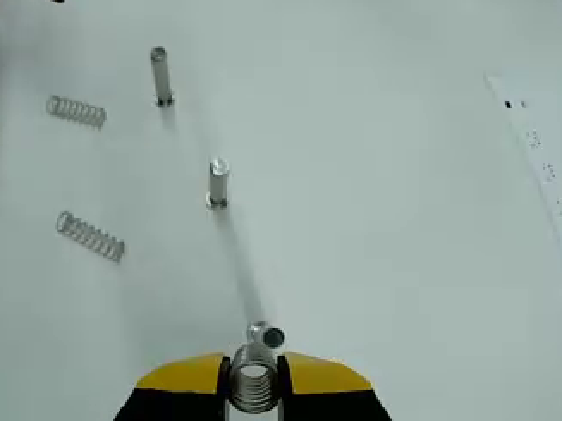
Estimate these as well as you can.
Depth estimate for the spot at pixel (440, 164), please.
A. 11.9 inches
B. 6.8 inches
A

If you measured straight from the spot at pixel (110, 232) to the slim spring at (256, 385) with a ruler, what would you get?
A. 9.4 inches
B. 4.7 inches
C. 6.7 inches
D. 13.3 inches
C

Could you estimate how far the slim spring at (256, 385) is from the camera?
A. 1.1 inches
B. 4.4 inches
C. 8.5 inches
D. 2.2 inches
B

What's the camera depth reading for the spot at pixel (358, 157)?
A. 22.4 inches
B. 11.3 inches
C. 5.7 inches
B

How far away from the viewer does the spot at pixel (445, 69) sit?
A. 24.7 inches
B. 13.7 inches
C. 4.2 inches
D. 7.6 inches
B

So how far away from us is the spot at pixel (449, 103) in this picture?
A. 13.0 inches
B. 31.1 inches
C. 20.2 inches
A

Tell me if the spot at pixel (73, 105) is nearer to the camera than 4.8 inches.
A. Yes
B. No
B

How much distance separates the camera from the spot at pixel (110, 232)?
A. 4.2 inches
B. 20.1 inches
C. 9.1 inches
D. 44.1 inches
C

